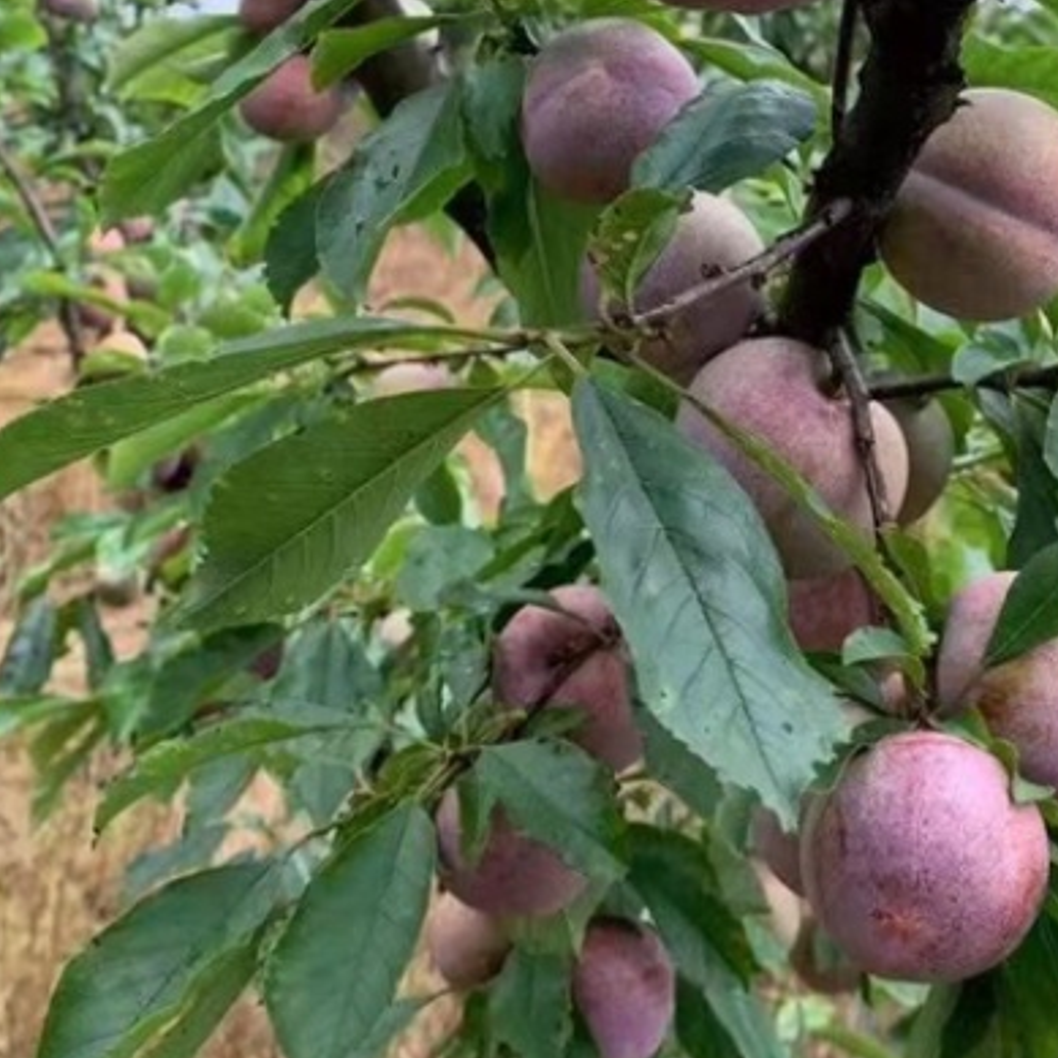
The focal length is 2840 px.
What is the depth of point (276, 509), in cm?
52.8
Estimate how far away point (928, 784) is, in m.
0.488
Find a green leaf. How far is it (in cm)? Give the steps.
Pixel: (703, 605)
Opposite edges: (594, 379), (800, 806)
Apparent size = √((800 − 594)² + (806 − 379)²) = 474 px
True size ≈ 7.8 cm
Distance = focal length × true size / apparent size = 2840 × 7.8 / 474 = 46.7 cm
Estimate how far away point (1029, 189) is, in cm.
54.6
